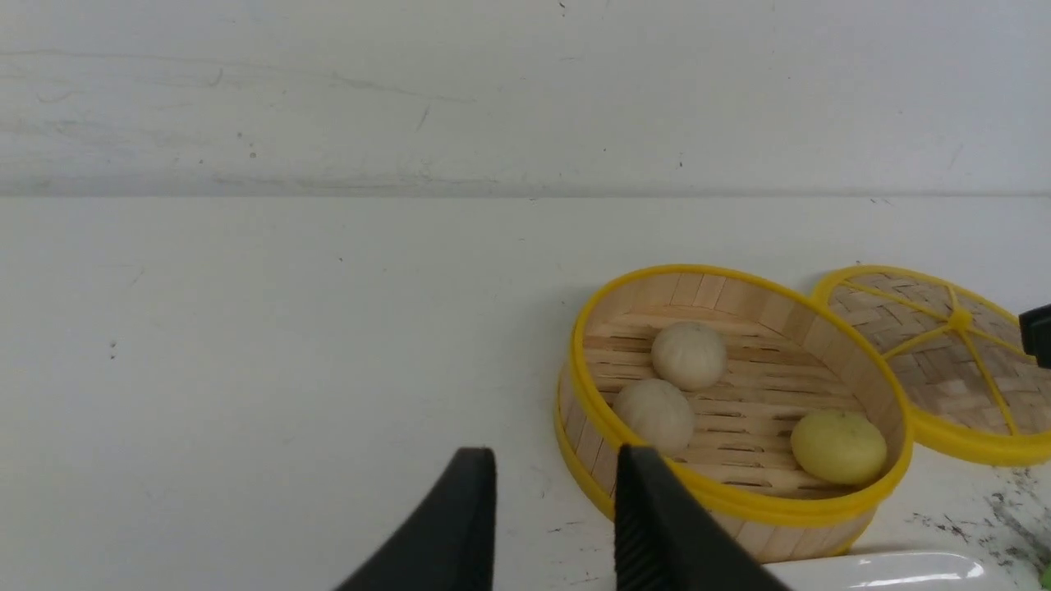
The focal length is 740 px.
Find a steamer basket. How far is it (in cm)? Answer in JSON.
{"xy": [808, 366], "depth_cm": 55.9}
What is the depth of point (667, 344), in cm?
51.7
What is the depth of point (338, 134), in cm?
68.0
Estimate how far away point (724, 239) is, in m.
0.745
